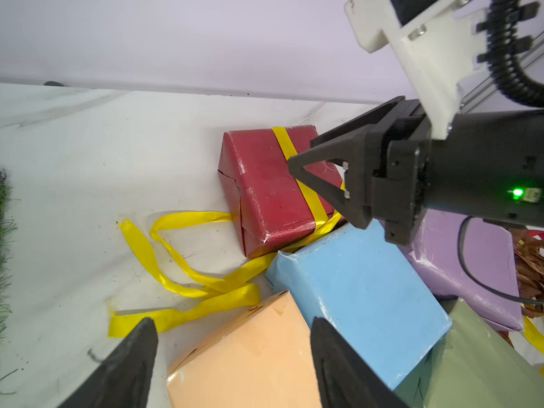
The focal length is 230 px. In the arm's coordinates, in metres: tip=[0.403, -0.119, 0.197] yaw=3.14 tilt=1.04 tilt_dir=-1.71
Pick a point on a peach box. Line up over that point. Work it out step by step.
Peach box: at (245, 360)
Going straight down, the gripper lands at: (208, 342)
Offset right in the image ~ 0.031 m
Offset up in the image ~ -0.012 m
Image right, in the arm's axes = (cos(yaw), sin(yaw)) = (cos(3.14), sin(3.14)) = (-1.000, 0.002)
Image up, in the arm's axes = (-sin(yaw), cos(yaw)) = (-0.002, -1.000)
Move = offset right * image right + offset up * image up = 0.031 * (-1.000, 0.002) + (-0.012) * (-0.002, -1.000) = (-0.031, 0.012) m
Target = tip + move = (0.403, -0.119) + (-0.031, 0.012) = (0.372, -0.107) m
Length of the move = sqrt((-0.031)**2 + 0.012**2) = 0.033 m
Lined up already (within 0.02 m)? 0.033 >= 0.02, so no
